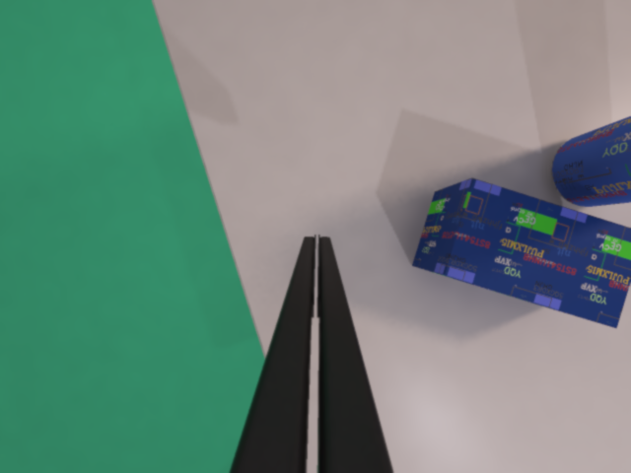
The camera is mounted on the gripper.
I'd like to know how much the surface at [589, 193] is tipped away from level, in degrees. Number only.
90
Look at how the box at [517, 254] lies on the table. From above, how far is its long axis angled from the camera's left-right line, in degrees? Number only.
17
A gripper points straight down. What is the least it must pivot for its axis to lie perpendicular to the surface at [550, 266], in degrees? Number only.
0
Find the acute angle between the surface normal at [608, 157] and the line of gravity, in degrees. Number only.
90
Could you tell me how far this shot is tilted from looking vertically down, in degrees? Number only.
1
